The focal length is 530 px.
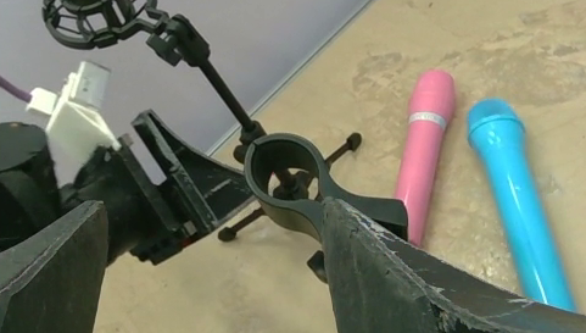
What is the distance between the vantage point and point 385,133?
61.5 cm

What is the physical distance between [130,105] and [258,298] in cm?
30.7

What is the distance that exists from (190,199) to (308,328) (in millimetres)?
207

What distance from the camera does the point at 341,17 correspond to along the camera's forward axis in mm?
837

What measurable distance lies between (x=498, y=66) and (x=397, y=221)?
397 mm

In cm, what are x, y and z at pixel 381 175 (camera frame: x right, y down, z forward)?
(9.1, 0.9, 58.1)

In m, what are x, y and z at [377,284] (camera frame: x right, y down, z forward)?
(0.016, 0.023, 0.106)

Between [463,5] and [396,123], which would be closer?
[396,123]

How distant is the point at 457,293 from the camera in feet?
0.288

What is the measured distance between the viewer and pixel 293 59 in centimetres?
81.1

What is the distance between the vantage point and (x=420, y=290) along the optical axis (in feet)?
0.287

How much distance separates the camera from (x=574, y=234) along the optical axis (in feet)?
1.542

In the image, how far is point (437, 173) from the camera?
557 mm

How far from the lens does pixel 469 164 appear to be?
21.61 inches

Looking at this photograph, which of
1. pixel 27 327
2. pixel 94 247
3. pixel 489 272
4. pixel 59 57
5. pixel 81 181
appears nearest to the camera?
pixel 27 327

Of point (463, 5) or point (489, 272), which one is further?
point (463, 5)

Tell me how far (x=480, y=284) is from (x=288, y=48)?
28.76 inches

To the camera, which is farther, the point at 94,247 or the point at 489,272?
the point at 489,272

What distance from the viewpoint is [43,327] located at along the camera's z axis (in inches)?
3.53

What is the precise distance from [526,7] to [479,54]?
0.082m

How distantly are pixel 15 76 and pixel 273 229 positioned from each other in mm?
345

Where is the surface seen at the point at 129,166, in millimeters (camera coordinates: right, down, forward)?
(-115, 0, 361)

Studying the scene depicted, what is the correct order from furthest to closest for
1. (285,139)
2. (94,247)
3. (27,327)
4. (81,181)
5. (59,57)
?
(59,57) → (81,181) → (285,139) → (94,247) → (27,327)
